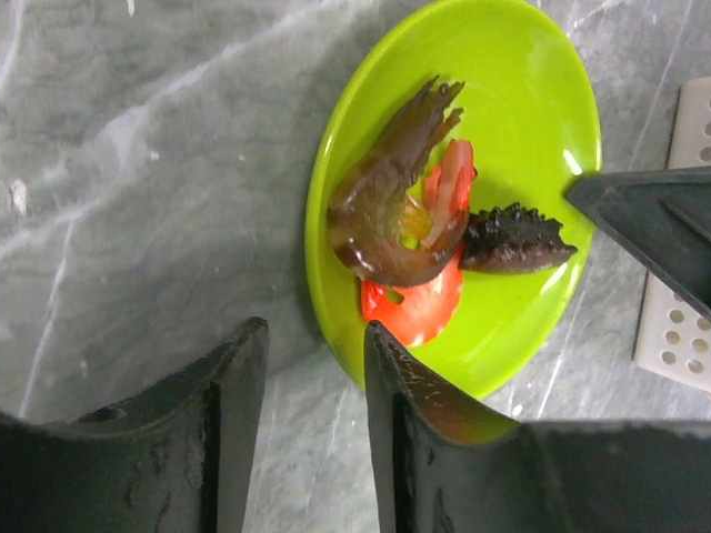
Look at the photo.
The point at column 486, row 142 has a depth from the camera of 19.1 cm.
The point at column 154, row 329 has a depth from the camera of 13.1 cm.
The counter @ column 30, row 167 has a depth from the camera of 10.5 cm.
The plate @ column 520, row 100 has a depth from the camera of 19.2 cm.
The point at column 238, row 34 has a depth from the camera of 12.9 cm.
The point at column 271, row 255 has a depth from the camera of 15.0 cm.
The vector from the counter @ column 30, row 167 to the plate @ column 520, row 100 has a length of 17.0 cm.
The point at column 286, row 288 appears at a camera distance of 15.5 cm.
